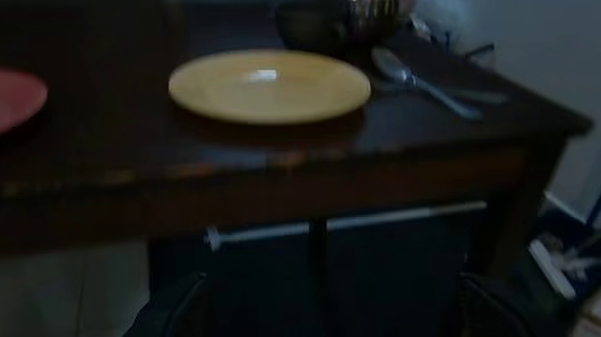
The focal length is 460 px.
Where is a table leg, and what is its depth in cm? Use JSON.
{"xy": [512, 212], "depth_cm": 49.8}
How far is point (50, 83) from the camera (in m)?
0.480
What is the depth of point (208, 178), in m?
0.357
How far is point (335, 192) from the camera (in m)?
0.403
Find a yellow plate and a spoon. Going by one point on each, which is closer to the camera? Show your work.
Yellow plate: at (250, 87), depth: about 48.1 cm
Spoon: at (386, 60), depth: about 54.2 cm
Depths: 48.1 < 54.2
Answer: yellow plate
